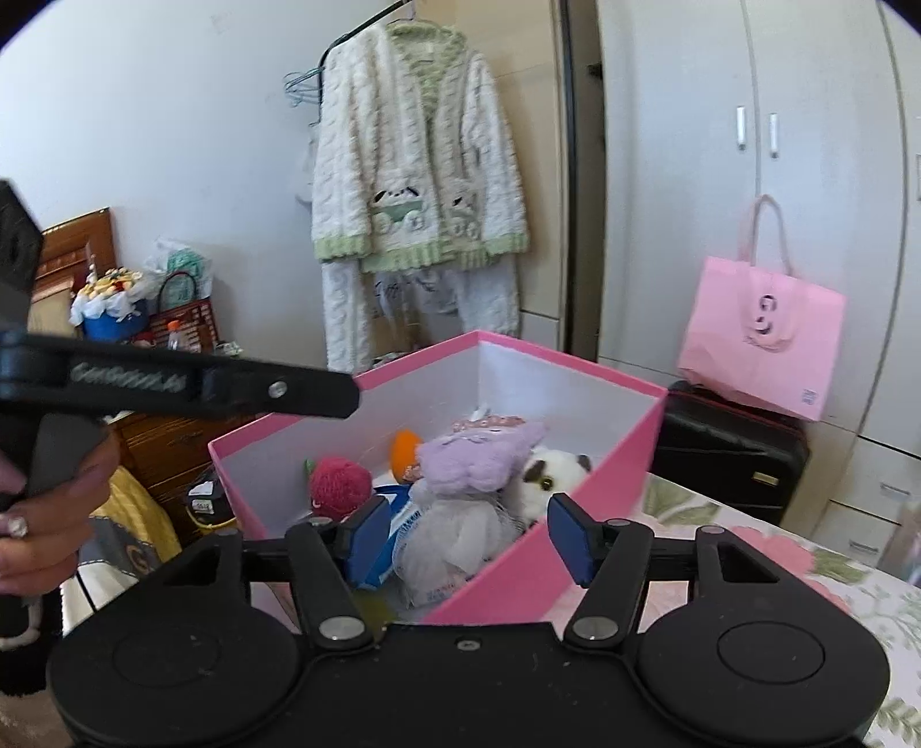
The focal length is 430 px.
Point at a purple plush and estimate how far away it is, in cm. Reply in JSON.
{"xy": [478, 458], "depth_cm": 26.0}
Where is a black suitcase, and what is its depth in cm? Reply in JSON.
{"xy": [740, 455], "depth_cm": 67.7}
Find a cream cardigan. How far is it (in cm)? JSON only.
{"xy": [417, 183], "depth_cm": 86.7}
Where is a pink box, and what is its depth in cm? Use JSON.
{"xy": [596, 411], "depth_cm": 36.4}
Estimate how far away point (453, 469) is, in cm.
25.9
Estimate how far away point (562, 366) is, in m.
0.376
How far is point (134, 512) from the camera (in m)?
0.741
